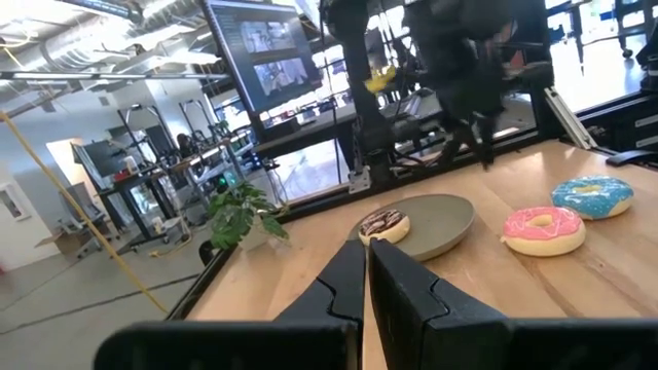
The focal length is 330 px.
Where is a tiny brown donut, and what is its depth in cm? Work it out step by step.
Pixel: (387, 224)
Edge pixels: (359, 229), (409, 225)
Span in the image = sqrt((409 - 359)^2 + (229 - 225)^2) = 50 px
Actual span ≈ 8.2 cm
Depth = focal length * actual span / span in the image = 330 * 8.2 / 50 = 54.1 cm
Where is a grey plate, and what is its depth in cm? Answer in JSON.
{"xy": [439, 212], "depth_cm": 53.5}
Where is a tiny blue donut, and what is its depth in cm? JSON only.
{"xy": [597, 195], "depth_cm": 39.7}
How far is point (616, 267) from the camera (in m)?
0.318
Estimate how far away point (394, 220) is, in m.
0.526
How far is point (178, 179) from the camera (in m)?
3.809
